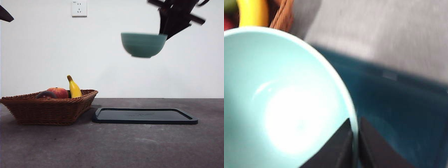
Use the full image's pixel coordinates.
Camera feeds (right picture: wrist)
**Question:** Point <392, 121> is further than point <318, 78> by how much?
**Answer:** 16.0 cm

**Question:** Point <374, 29> is further than point <412, 162> by how much?
**Answer:** 6.5 cm

**Question:** Point <441, 165> is further than point <236, 151> by how much?
**Answer:** 11.6 cm

**Question:** the depth at point <227, 48>?
**Answer:** 14.3 cm

**Question:** Kindly provide the distance between point <227, 48> and point <392, 121>.
**Answer:** 23.8 cm

